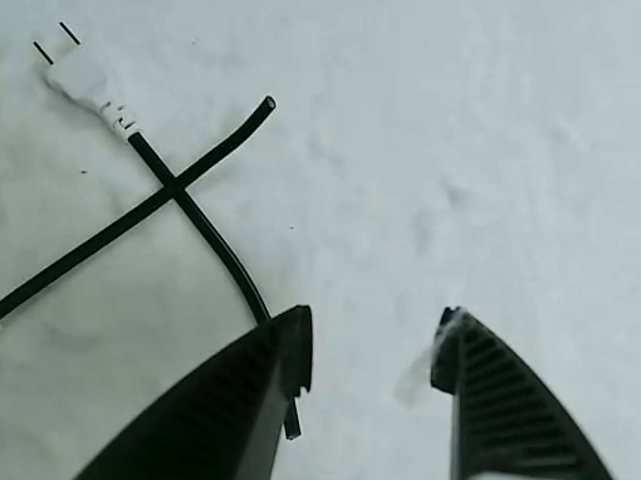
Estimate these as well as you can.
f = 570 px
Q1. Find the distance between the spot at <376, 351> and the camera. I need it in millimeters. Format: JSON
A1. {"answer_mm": 203}

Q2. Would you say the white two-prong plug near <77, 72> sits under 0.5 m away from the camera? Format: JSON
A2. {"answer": true}

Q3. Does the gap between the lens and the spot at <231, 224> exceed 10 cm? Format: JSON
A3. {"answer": true}

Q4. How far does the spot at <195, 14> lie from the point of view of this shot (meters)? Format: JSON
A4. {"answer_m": 0.235}

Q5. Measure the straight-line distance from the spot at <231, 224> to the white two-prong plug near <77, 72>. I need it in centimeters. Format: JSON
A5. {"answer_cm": 8.8}

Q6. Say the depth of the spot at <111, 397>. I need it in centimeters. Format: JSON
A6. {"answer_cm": 20.5}

